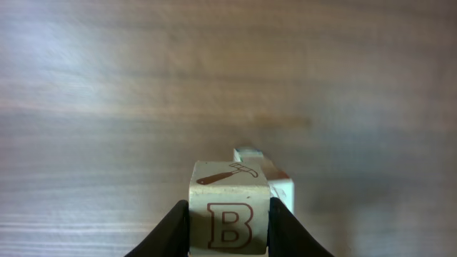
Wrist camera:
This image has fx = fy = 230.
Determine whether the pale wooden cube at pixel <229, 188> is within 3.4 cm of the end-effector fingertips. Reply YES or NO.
YES

